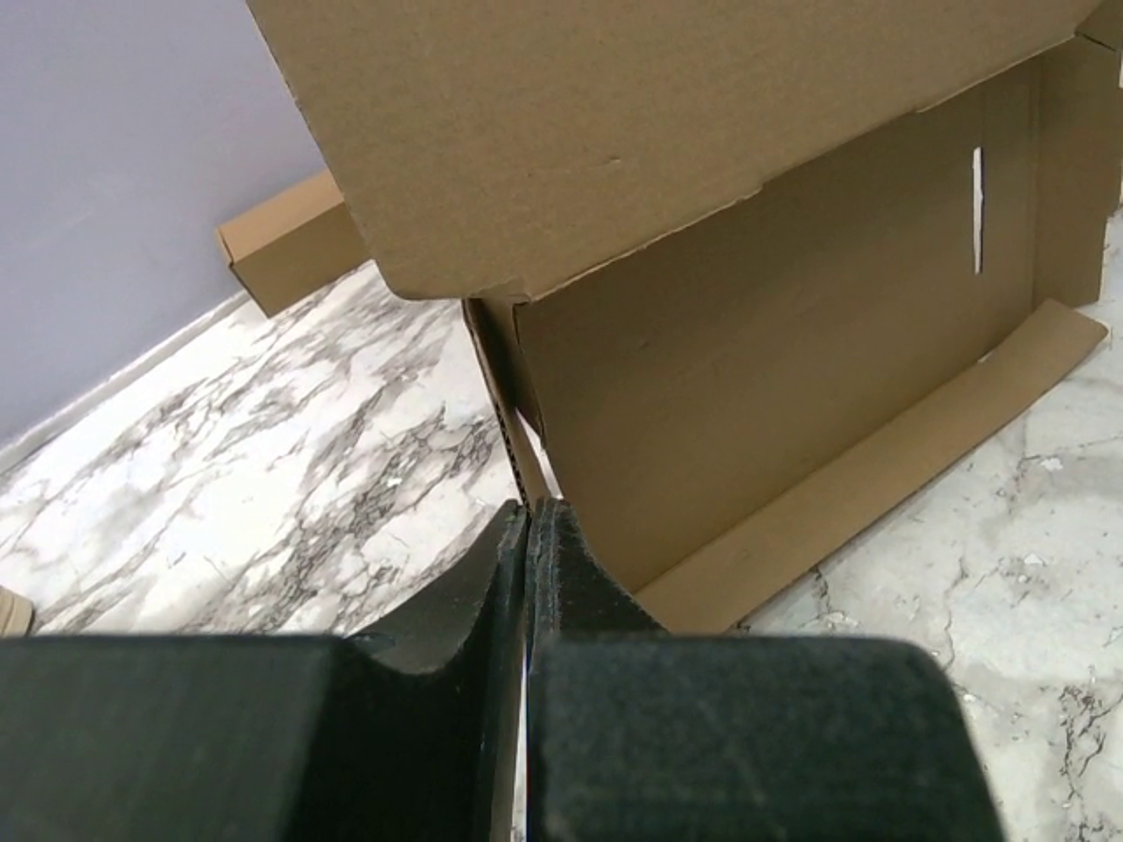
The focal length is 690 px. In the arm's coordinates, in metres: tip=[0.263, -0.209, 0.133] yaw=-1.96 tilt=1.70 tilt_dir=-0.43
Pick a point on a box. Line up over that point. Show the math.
Box: pixel (739, 237)
Spot straight below the gripper: (662, 742)
Offset right in the image ≈ 0.062 m
Offset up in the image ≈ 0.094 m
Image right, in the arm's axes = (cos(yaw), sin(yaw)) = (cos(-1.96), sin(-1.96)) = (-0.379, -0.925)
Image up, in the arm's axes = (-sin(yaw), cos(yaw)) = (0.925, -0.379)
Move = offset right × image right + offset up × image up = 0.062 × (-0.379, -0.925) + 0.094 × (0.925, -0.379) = (0.063, -0.093) m
New position = tip + move = (0.263, -0.209) + (0.063, -0.093) = (0.326, -0.302) m
Distance to move = √(0.063² + (-0.093)²) = 0.112 m
Lined up before moving (within 0.02 m)? 0.112 ≥ 0.02, so no
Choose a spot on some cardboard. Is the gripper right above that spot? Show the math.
Cardboard: pixel (299, 241)
Spot straight below the gripper: (662, 742)
Offset right in the image ≈ -0.223 m
Offset up in the image ≈ 0.384 m
Image right, in the arm's axes = (cos(yaw), sin(yaw)) = (cos(-1.96), sin(-1.96)) = (-0.379, -0.925)
Image up, in the arm's axes = (-sin(yaw), cos(yaw)) = (0.925, -0.379)
Move = offset right × image right + offset up × image up = -0.223 × (-0.379, -0.925) + 0.384 × (0.925, -0.379) = (0.440, 0.061) m
New position = tip + move = (0.263, -0.209) + (0.440, 0.061) = (0.703, -0.148) m
Distance to move = √(0.440² + 0.061²) = 0.444 m
Lined up (within 0.02 m)? 0.444 ≥ 0.02, so no
